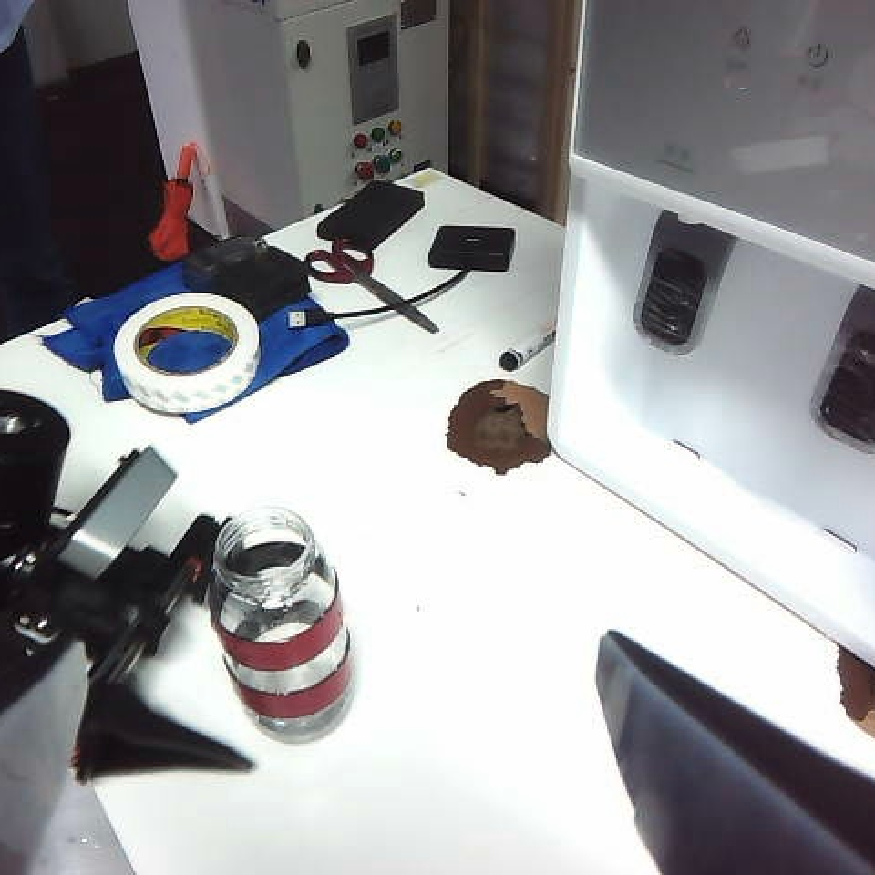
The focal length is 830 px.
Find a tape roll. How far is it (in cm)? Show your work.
Location: (161, 391)
Edges: (113, 353), (257, 353)
Size in pixels = 257 − 113 = 144 px
Real size ≈ 11.6 cm
Depth = focal length × real size / size in pixels = 830 × 11.6 / 144 = 66.9 cm
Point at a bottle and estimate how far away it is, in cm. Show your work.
Location: (274, 602)
Edges: (222, 638), (341, 612)
Size in pixels = √((341 − 222)² + (638 − 612)²) = 122 px
Real size ≈ 5.8 cm
Depth = focal length × real size / size in pixels = 830 × 5.8 / 122 = 39.5 cm
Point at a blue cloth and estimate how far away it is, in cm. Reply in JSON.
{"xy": [290, 350], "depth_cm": 69.0}
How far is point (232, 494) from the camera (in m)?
0.595
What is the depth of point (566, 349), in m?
0.533
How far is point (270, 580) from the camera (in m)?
0.368
